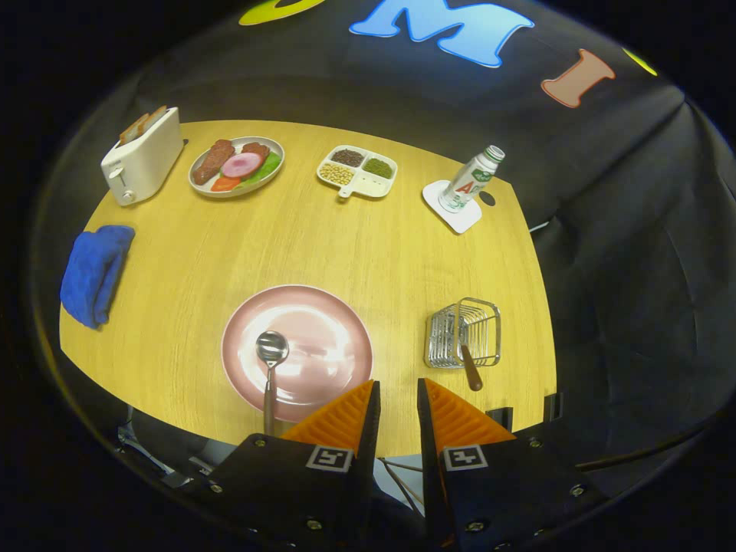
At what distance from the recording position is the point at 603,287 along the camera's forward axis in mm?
508

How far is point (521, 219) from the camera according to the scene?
2.099ft

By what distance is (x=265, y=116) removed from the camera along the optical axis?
52.4cm

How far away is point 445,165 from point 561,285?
625 mm

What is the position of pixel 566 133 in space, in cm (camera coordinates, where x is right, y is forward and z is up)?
(55.8, 41.8, 50.4)

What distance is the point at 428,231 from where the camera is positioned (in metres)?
0.494

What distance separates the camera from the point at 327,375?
1.022 feet

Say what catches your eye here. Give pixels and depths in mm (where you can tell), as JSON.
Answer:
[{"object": "spoon", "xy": [272, 360], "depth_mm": 293}, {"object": "wire holder", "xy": [464, 333]}, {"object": "plate", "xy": [323, 336], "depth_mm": 334}]

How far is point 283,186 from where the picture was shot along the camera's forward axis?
441mm

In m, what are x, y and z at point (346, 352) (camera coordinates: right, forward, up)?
(-0.033, 0.332, -0.122)

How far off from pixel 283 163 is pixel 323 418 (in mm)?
544

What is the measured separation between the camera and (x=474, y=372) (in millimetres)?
226

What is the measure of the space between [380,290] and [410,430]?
26.8 cm

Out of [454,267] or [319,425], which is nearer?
[319,425]

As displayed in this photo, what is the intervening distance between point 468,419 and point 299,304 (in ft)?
0.959

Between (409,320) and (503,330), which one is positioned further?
(503,330)

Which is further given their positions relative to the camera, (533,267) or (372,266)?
(533,267)

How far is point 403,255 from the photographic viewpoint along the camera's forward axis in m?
0.448
